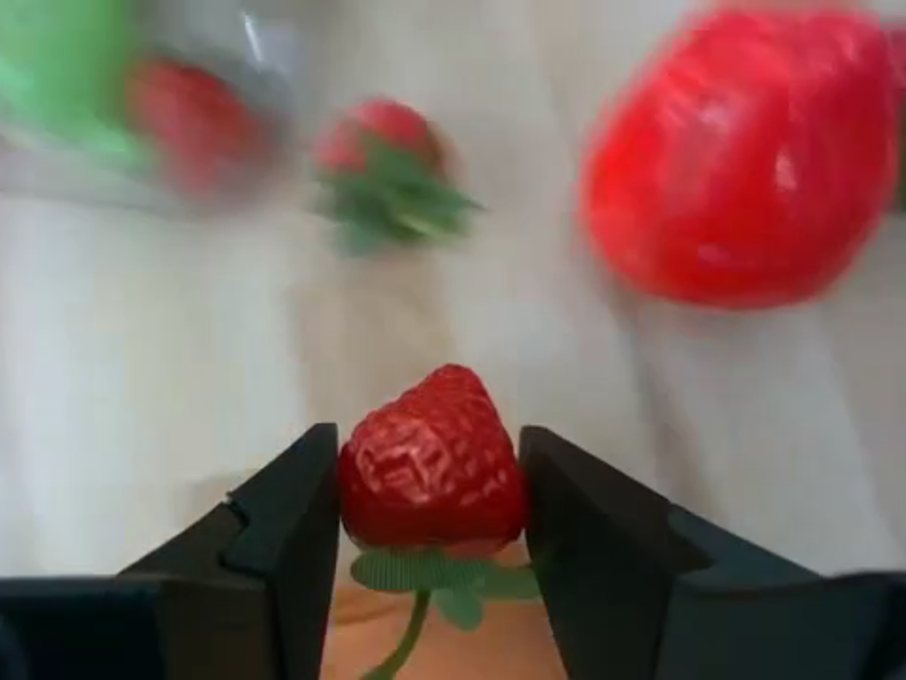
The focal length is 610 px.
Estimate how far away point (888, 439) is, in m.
0.14
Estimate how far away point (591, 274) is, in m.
0.16
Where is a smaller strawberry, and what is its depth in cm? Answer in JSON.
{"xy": [204, 129], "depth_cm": 15.5}
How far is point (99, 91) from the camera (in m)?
0.15
